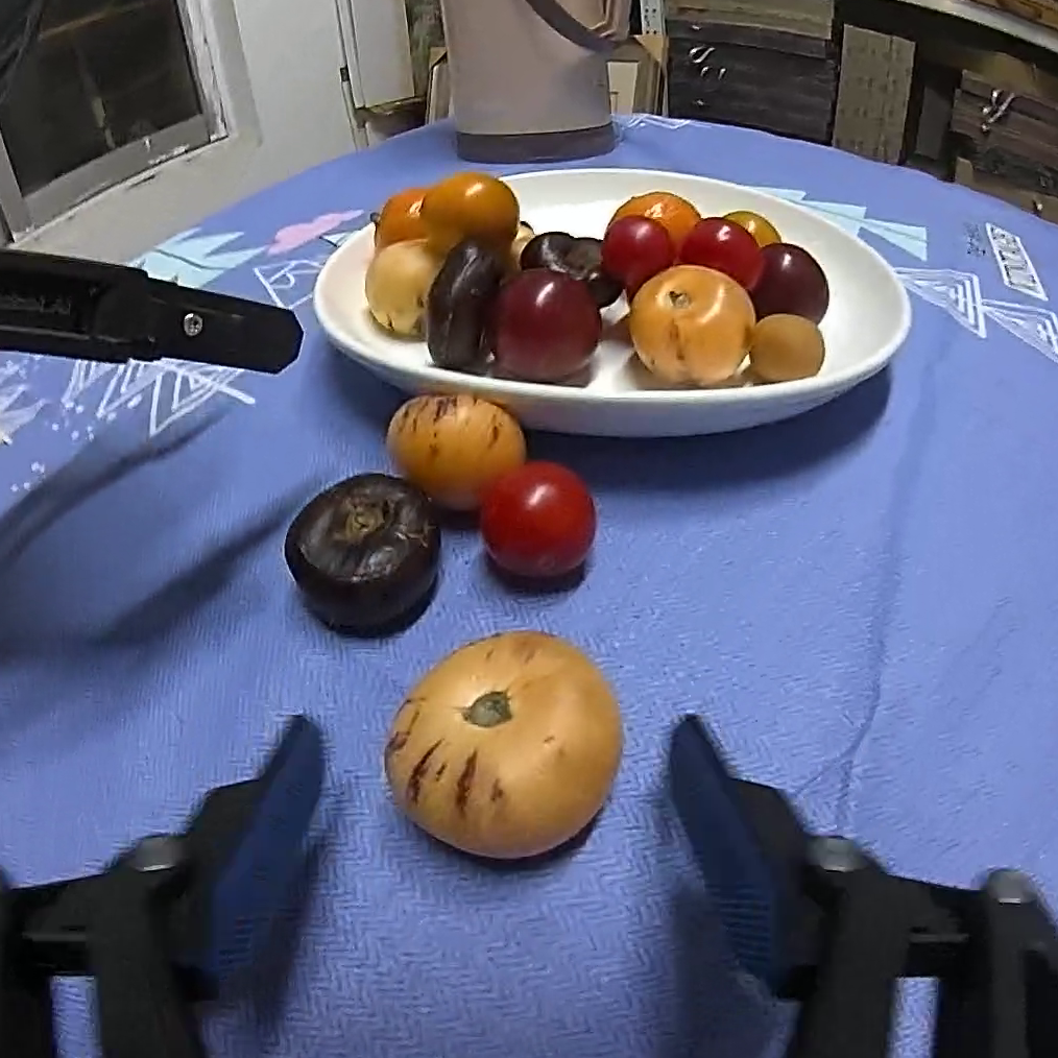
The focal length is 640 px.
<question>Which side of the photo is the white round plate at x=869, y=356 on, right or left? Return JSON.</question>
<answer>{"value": "right"}</answer>
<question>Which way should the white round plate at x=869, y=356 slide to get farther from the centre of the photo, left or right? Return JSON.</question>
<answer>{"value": "right"}</answer>
